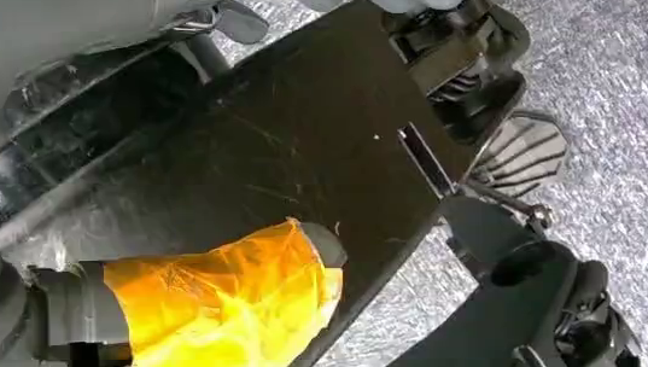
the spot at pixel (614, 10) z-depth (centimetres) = 63
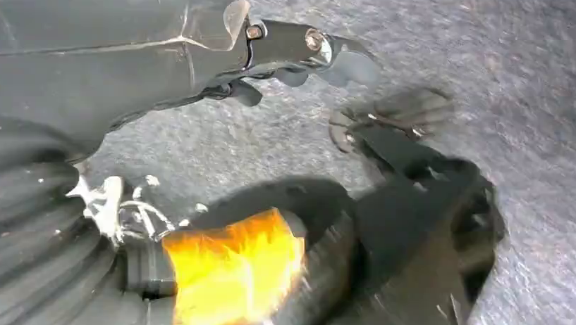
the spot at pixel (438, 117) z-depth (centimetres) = 64
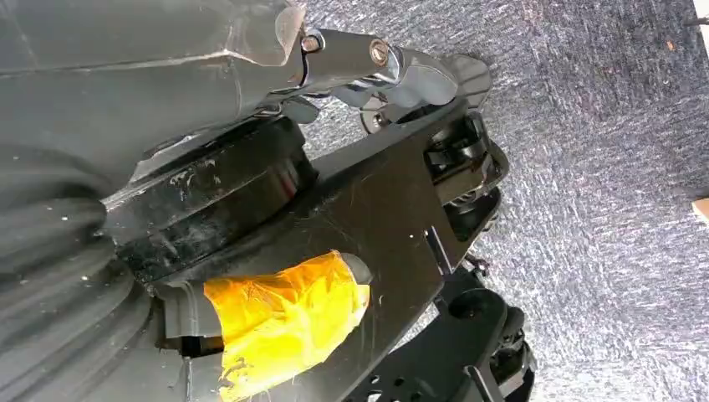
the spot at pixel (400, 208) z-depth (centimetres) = 21
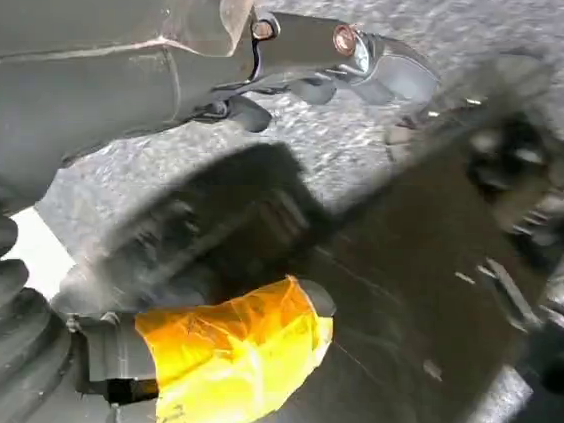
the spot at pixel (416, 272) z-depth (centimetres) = 17
